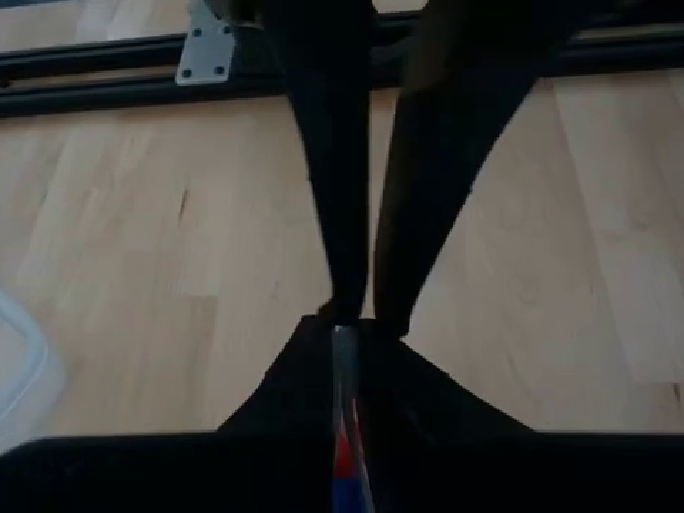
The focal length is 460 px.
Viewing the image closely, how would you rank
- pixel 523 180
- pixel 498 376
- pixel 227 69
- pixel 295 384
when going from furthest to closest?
pixel 227 69
pixel 523 180
pixel 498 376
pixel 295 384

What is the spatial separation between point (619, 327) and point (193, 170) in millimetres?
329

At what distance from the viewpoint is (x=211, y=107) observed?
413 mm

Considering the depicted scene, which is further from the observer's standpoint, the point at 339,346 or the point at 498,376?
the point at 498,376

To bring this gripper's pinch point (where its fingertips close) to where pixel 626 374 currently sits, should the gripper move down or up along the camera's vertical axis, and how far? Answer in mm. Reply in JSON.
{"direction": "down", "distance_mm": 50}

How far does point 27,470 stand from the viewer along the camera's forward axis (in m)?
0.034

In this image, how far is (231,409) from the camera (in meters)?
0.289

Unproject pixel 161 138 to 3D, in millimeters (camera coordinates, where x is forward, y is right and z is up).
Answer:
(400, -161, 105)

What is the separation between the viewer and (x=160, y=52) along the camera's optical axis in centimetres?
42.7

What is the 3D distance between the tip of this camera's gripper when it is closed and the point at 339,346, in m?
0.020

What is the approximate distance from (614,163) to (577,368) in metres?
0.160

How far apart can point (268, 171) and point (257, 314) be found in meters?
0.123

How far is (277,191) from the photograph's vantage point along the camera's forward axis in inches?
14.32

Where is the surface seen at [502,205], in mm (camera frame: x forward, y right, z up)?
(342, 115, 36)

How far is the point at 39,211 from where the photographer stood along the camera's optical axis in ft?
1.227

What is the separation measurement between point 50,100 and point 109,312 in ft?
0.774

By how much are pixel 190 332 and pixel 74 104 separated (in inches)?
10.59

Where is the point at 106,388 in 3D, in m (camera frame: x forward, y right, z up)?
(0.300, -0.160, -0.090)

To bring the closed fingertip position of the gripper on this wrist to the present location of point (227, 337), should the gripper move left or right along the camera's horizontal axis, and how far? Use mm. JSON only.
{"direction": "left", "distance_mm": 80}

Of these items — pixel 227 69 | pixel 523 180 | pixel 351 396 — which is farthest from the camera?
pixel 227 69

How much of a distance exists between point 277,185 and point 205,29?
7.44 inches

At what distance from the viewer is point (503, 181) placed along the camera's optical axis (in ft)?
1.155

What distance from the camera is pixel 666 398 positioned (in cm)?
27.9

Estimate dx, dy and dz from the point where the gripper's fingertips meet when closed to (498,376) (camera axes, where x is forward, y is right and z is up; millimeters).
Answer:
(180, 93, -54)

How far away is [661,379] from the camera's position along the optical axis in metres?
0.282

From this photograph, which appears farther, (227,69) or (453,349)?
(227,69)

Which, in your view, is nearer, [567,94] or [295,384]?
[295,384]
